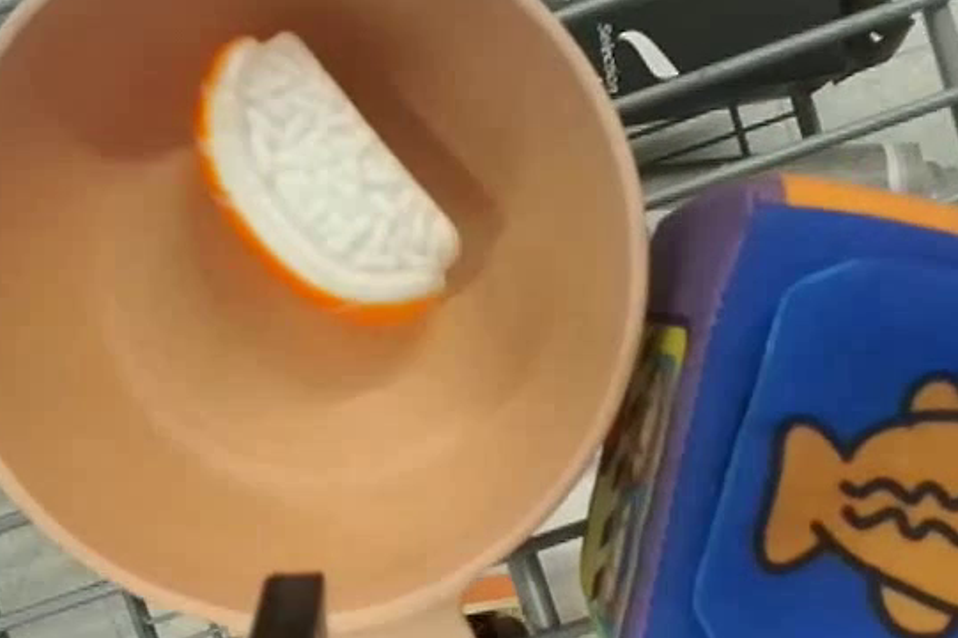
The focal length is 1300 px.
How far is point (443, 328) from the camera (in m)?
0.264
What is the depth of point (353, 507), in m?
0.254
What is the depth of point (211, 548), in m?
0.236
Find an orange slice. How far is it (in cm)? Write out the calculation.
Location: (333, 213)
Opposite edges: (213, 68), (415, 312)
Size in pixels = sqrt((415 - 213)^2 + (312 - 68)^2) = 317 px
Actual size: about 5.5 cm
Distance from the camera = focal length * actual size / size in pixels = 1300 * 5.5 / 317 = 22.6 cm
